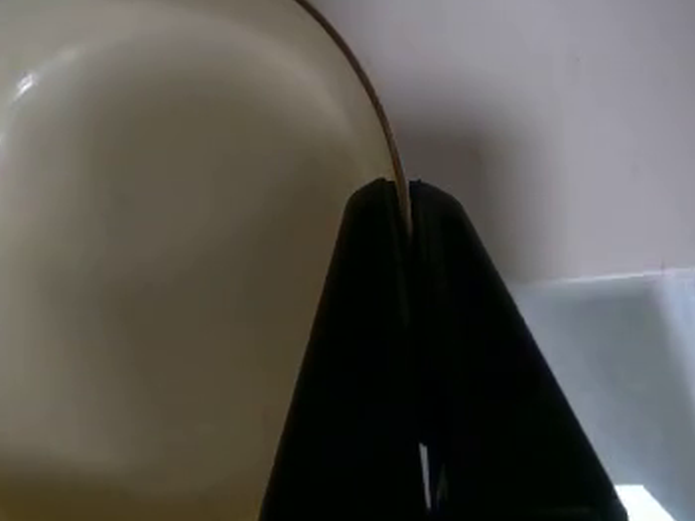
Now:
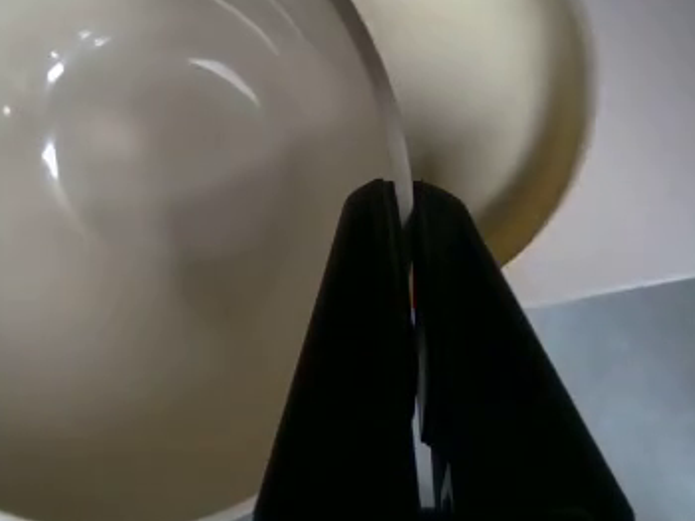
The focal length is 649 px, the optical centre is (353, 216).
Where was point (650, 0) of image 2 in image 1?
out of view
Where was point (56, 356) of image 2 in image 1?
out of view
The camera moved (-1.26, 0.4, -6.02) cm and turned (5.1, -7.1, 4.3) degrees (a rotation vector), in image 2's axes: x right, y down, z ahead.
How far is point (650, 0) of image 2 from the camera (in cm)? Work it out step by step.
Match in image 1: out of view, so can't triangulate
Estimated depth ~ 21.1 cm
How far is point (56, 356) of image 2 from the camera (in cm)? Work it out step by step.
Match in image 1: out of view, so can't triangulate
Estimated depth ~ 17.9 cm
